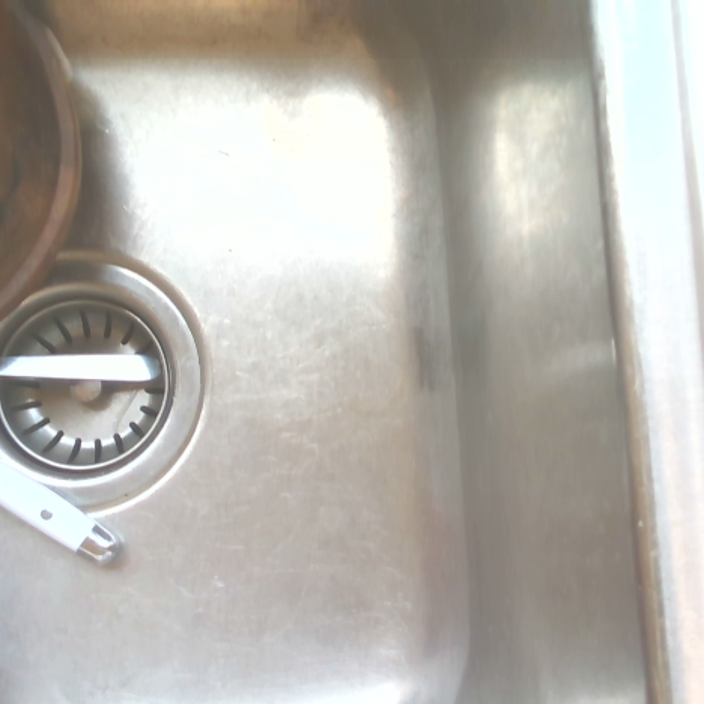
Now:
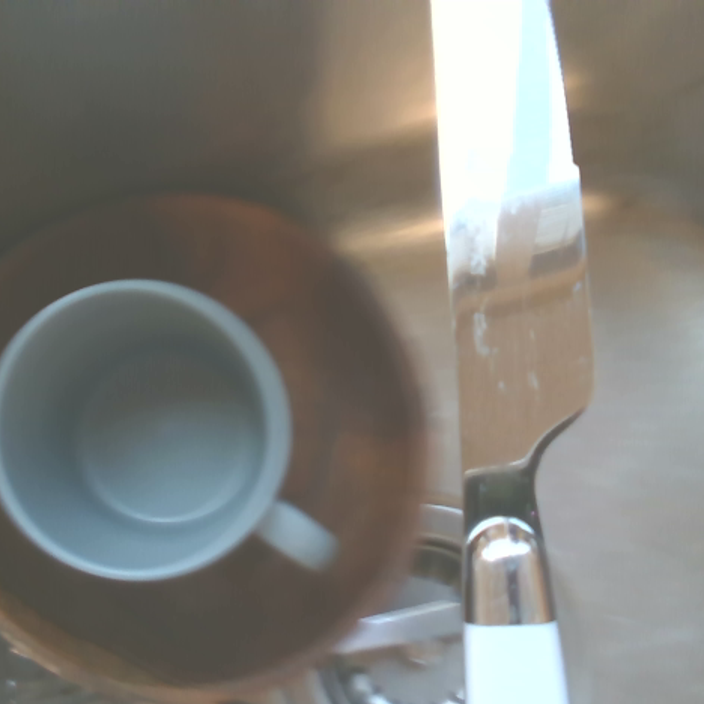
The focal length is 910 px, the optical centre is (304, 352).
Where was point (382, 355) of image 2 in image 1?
[42, 96]
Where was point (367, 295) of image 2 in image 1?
[30, 38]
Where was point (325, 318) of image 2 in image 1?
[4, 60]
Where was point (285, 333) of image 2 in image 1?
out of view
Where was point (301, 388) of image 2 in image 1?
out of view
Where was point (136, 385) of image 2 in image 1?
out of view
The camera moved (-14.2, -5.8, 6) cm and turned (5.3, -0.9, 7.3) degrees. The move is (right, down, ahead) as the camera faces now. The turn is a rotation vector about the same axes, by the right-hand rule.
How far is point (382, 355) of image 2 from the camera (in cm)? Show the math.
In image 1: (42, 96)
Lens distortion: small
Corrected for the turn = (42, 96) rotated by (-5.3, 0.9, -7.3) degrees = (38, 219)
Parallax in x = 38 - 382 = -344 px
Pixels from centre = 38 - 304 = -266 px
Depth = (focal length · move right - pixels from centre · move ahead) / parallax = (910 · (-14.2) - (-266) · 6) / (-344) = (-12922 - (-1596)) / (-344) = -11326 / (-344) = 32.9 cm
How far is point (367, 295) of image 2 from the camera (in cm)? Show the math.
In image 1: (30, 38)
Lens distortion: small
Corrected for the turn = (30, 38) rotated by (-5.3, 0.9, -7.3) degrees = (21, 165)
Parallax in x = 21 - 367 = -346 px
Pixels from centre = 21 - 304 = -283 px
Depth = (focal length · move right - pixels from centre · move ahead) / parallax = (910 · (-14.2) - (-283) · 6) / (-346) = (-12922 - (-1698)) / (-346) = -11224 / (-346) = 32.4 cm
